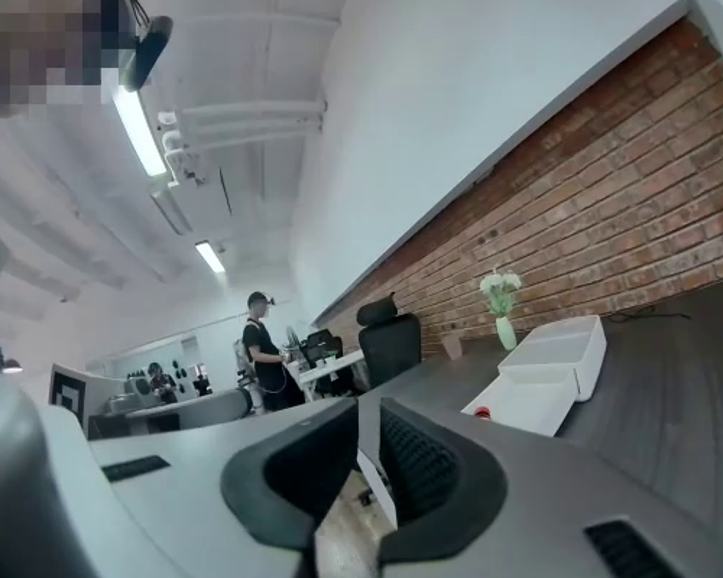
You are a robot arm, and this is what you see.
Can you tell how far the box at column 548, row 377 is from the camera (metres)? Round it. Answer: Approx. 0.35 m.
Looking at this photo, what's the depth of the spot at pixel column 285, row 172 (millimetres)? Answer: Approx. 2617 mm.
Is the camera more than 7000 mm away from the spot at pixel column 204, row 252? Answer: No.
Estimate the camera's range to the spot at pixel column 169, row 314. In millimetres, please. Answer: Approx. 4072 mm.
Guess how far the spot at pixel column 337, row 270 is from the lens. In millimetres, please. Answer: Approx. 2380 mm.
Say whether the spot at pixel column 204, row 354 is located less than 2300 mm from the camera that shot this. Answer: No.
